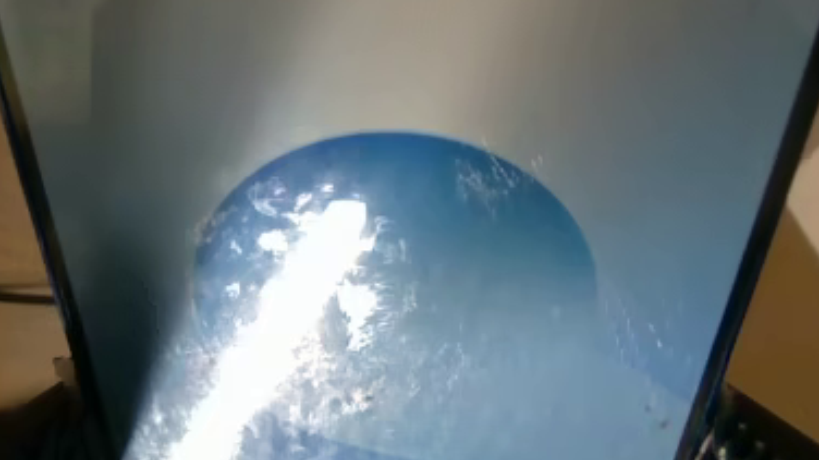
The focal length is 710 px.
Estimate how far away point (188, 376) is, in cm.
8.1
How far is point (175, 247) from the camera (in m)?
0.073
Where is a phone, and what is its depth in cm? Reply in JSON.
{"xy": [410, 46], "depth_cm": 6.3}
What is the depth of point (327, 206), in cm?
7.0
